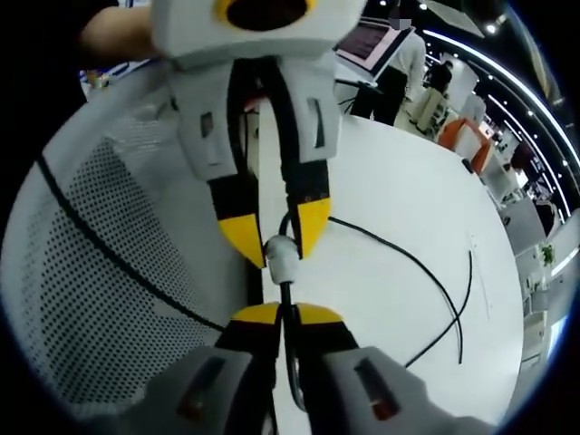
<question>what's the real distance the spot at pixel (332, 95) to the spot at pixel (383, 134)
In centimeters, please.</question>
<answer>57.9 centimeters</answer>
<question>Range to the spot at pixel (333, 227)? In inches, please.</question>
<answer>I'd say 11.9 inches.</answer>
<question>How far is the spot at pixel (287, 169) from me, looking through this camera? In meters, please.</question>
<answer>Maybe 0.101 meters.</answer>
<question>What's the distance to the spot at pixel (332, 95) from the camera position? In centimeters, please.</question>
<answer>About 8.4 centimeters.</answer>
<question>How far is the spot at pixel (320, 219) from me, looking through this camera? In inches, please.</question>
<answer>Somewhere near 4.5 inches.</answer>
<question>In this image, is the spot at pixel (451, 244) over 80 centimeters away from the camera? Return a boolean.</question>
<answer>false</answer>
